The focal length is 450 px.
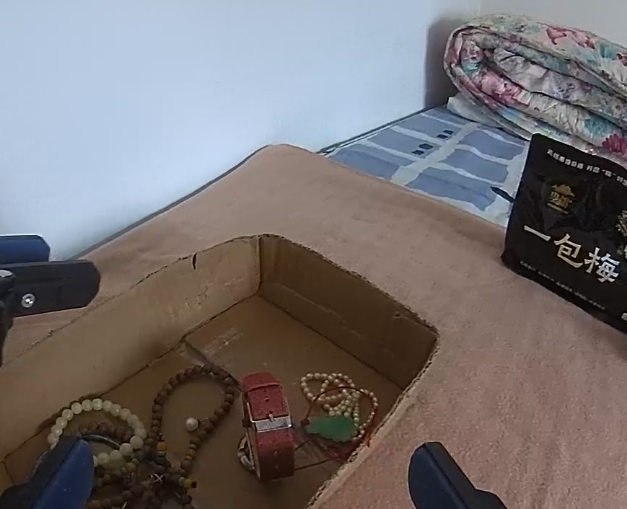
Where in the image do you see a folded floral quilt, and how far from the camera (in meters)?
[581,96], 0.879 meters

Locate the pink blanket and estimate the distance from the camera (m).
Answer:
(533, 430), 0.279 m

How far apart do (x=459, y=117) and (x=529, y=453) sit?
971mm

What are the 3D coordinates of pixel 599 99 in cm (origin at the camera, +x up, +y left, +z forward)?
(38.8, -69.0, 85.5)

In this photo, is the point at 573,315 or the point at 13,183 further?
the point at 573,315

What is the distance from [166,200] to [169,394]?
0.951 feet

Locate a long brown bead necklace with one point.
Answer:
(187, 394)

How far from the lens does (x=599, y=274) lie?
15.10 inches

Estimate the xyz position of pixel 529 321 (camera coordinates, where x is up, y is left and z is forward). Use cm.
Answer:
(-5.6, -20.7, 38.4)

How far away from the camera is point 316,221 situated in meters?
0.494

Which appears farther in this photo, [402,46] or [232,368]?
[402,46]

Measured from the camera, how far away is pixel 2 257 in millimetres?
152

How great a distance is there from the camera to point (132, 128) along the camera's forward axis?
1.402ft

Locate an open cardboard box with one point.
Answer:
[360,315]

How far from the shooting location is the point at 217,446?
0.246 meters

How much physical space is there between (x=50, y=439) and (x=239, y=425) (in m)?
0.121

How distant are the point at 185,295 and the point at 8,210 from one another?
0.649 ft

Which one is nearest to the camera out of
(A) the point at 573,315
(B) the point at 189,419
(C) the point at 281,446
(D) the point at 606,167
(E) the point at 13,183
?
(C) the point at 281,446

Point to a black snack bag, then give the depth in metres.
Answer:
(612, 257), 0.376 metres

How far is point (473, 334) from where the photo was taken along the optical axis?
1.187 feet

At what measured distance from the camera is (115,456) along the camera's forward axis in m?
0.216

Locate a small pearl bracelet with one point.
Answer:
(335, 385)

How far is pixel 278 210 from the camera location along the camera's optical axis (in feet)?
1.669
